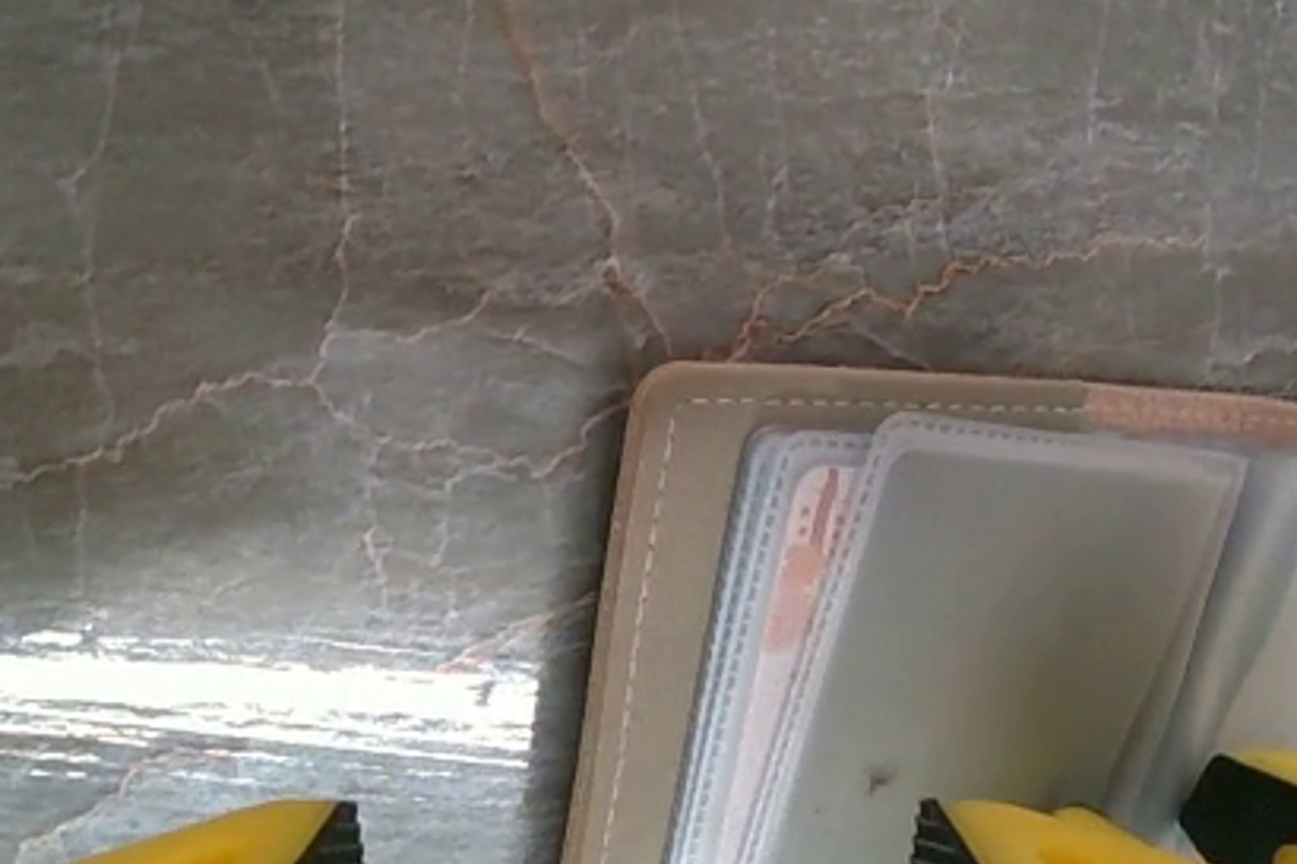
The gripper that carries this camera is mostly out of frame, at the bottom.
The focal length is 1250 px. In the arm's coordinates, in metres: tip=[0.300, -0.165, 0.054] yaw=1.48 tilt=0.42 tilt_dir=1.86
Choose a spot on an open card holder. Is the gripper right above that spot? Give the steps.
Open card holder: pixel (653, 587)
Spot straight below the gripper: (483, 615)
Gap right in the image ≈ 0.019 m
Gap up in the image ≈ 0.001 m
Image right, in the arm's axes = (cos(yaw), sin(yaw)) = (cos(1.48), sin(1.48)) = (0.091, 0.996)
Image up, in the arm's axes = (-sin(yaw), cos(yaw)) = (-0.996, 0.091)
Move = gap right × image right + gap up × image up = 0.019 × (0.091, 0.996) + 0.001 × (-0.996, 0.091) = (0.001, 0.019) m
New position = tip + move = (0.300, -0.165) + (0.001, 0.019) = (0.301, -0.146) m
Distance to move = √(0.001² + 0.019²) = 0.019 m
Lined up (within 0.02 m)? 0.019 < 0.02, so yes
